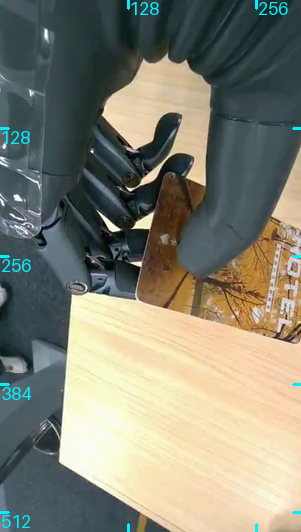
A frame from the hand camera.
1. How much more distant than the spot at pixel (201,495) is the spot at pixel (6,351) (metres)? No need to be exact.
Close to 1.27 meters.
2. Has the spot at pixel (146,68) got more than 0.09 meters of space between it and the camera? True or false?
true
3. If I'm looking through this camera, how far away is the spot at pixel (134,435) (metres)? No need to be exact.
Approximately 0.37 meters.
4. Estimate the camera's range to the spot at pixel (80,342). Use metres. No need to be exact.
Roughly 0.35 meters.
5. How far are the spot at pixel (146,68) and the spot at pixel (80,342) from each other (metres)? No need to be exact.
0.28 meters
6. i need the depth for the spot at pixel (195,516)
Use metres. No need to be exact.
0.38 meters from the camera.
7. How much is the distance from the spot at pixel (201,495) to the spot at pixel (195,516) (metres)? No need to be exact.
About 0.05 meters apart.
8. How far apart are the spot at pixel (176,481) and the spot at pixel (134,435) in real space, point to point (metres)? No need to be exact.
The distance is about 0.08 meters.
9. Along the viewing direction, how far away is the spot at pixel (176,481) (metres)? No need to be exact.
It's roughly 0.37 meters from the lens.
